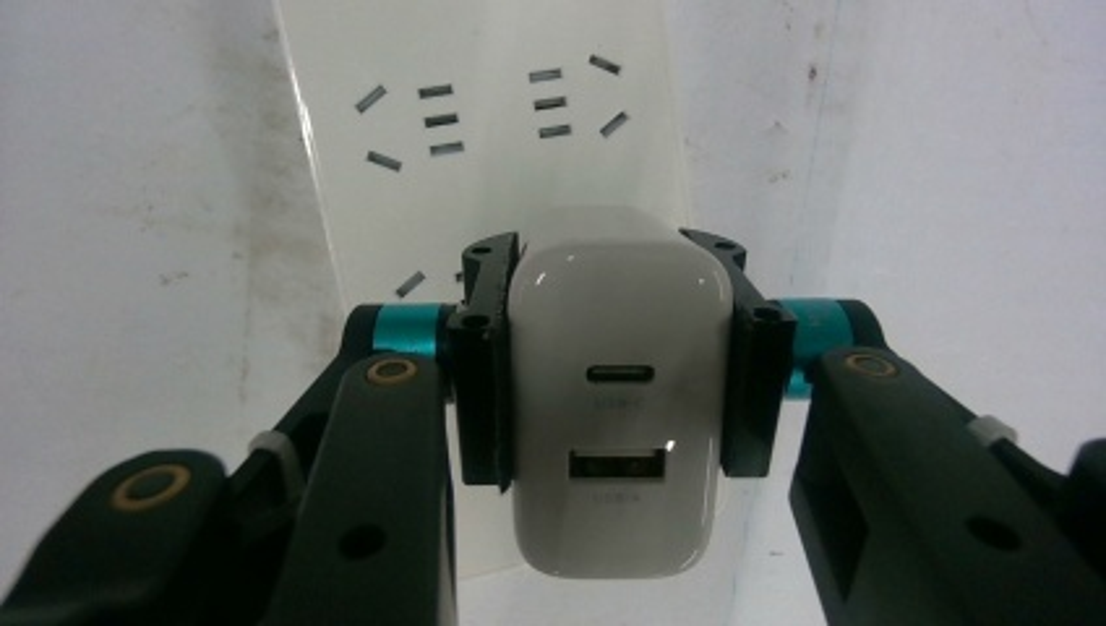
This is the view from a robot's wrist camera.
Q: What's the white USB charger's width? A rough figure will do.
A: 3 cm.
